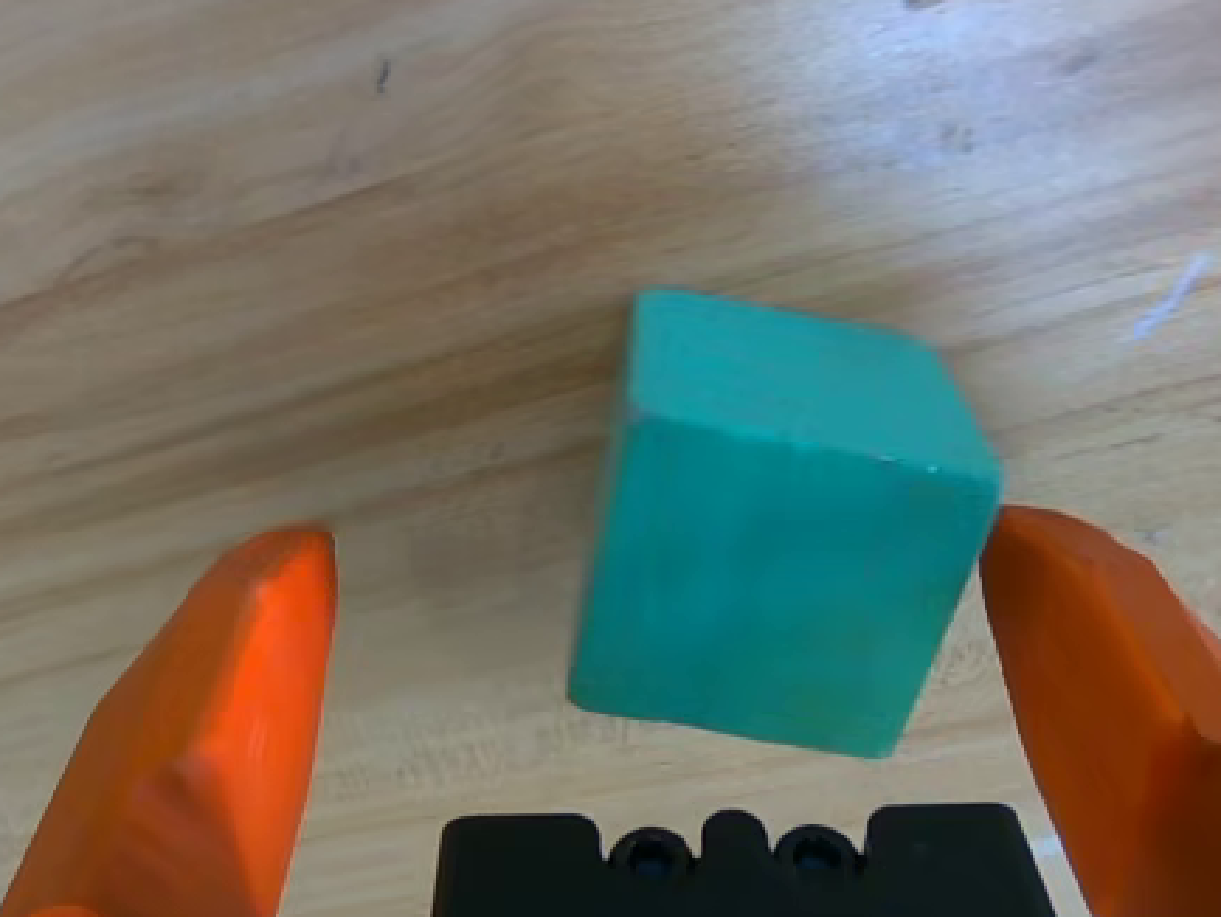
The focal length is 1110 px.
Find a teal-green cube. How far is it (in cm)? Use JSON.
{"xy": [803, 473], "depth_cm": 11.6}
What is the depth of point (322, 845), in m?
0.203
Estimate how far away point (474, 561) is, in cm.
17.1
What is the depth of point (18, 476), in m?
0.168
